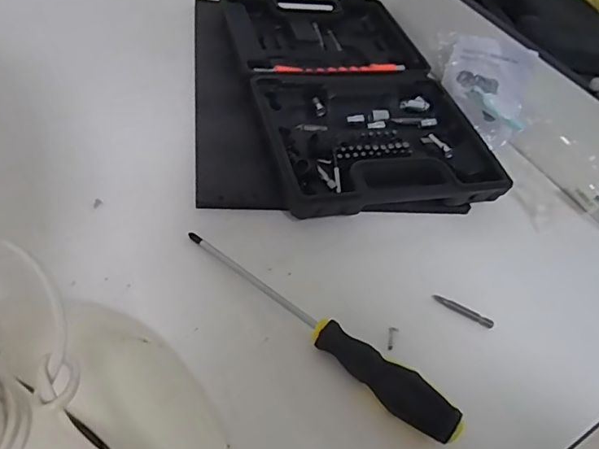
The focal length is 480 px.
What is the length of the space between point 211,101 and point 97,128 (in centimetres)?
10.8

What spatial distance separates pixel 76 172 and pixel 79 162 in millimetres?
12

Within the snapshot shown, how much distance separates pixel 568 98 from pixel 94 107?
0.449m

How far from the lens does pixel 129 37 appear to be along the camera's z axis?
1.711 feet

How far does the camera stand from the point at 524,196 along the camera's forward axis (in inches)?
18.52

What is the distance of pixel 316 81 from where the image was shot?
0.471 meters

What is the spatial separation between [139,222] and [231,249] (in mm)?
75

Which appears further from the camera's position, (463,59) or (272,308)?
(463,59)

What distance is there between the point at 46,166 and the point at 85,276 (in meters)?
0.115

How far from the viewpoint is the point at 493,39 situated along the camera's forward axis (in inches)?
20.13

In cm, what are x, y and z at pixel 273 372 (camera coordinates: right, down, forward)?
(-1.7, 9.7, 31.6)

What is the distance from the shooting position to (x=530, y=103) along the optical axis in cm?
48.7

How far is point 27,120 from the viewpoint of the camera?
0.414 meters

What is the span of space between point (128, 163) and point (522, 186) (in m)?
0.369

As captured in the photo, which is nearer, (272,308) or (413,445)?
(413,445)

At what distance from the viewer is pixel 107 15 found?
538 millimetres

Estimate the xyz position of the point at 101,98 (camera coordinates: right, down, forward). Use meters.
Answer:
(-0.189, -0.121, 0.452)

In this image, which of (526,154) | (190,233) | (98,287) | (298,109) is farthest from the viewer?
(526,154)

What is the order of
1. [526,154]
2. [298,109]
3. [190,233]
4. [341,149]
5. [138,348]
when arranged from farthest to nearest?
[526,154] > [298,109] > [341,149] > [190,233] > [138,348]

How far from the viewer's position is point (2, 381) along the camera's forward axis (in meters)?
0.200

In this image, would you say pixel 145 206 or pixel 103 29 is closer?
pixel 145 206

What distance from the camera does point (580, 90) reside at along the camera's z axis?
452mm

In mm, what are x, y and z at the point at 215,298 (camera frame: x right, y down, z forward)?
(-60, 53, 342)
